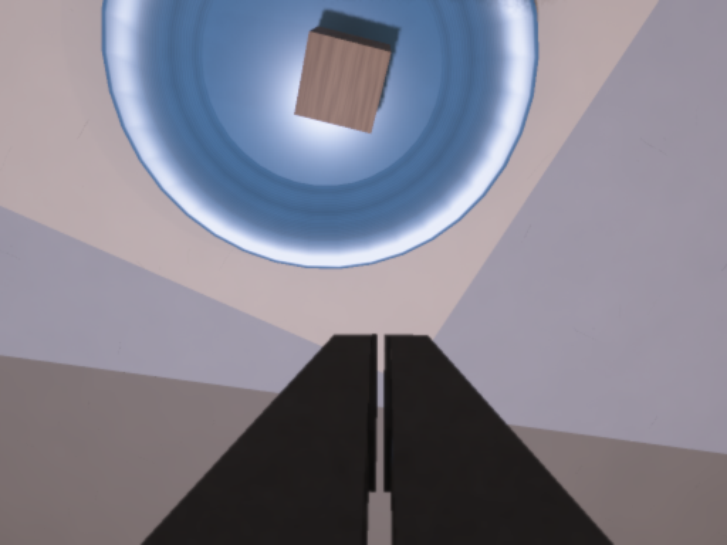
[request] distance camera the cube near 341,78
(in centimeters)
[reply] ~33 centimeters
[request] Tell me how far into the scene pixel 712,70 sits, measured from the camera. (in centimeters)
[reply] ~37 centimeters
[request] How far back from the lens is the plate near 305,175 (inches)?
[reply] ~16 inches
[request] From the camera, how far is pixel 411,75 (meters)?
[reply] ~0.38 meters
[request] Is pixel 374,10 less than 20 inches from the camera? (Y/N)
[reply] Y
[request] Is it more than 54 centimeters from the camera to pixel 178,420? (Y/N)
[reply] Y
